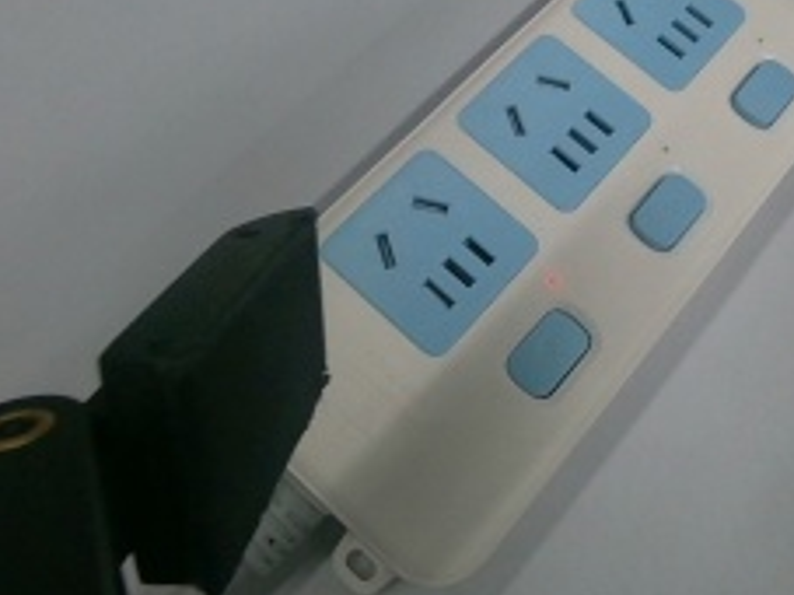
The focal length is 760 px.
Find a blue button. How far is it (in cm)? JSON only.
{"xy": [550, 358], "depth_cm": 15.6}
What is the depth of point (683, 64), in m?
0.185
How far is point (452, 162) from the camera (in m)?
0.168
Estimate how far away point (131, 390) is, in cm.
6.7
